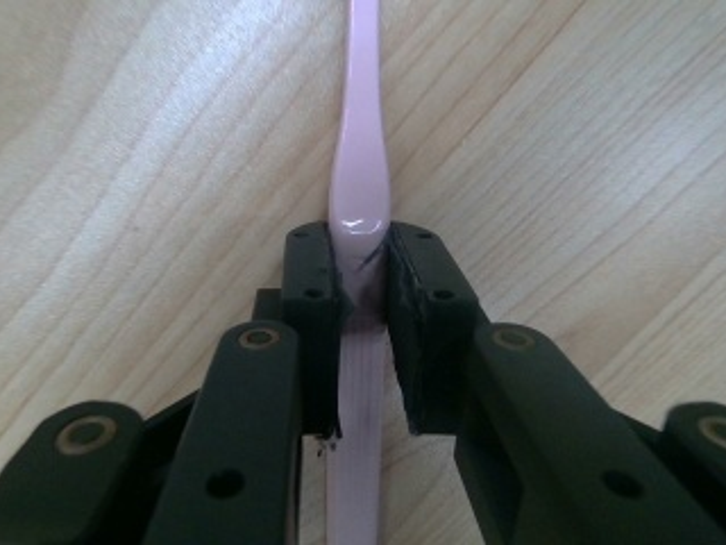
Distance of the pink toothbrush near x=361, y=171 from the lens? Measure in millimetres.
about 93 millimetres
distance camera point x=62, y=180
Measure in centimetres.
about 10.2 centimetres
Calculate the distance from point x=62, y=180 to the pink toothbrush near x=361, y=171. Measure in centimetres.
about 6.5 centimetres
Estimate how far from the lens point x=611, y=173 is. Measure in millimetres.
about 118 millimetres
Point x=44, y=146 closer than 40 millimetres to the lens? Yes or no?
no
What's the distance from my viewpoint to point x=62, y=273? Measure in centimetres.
about 10.6 centimetres
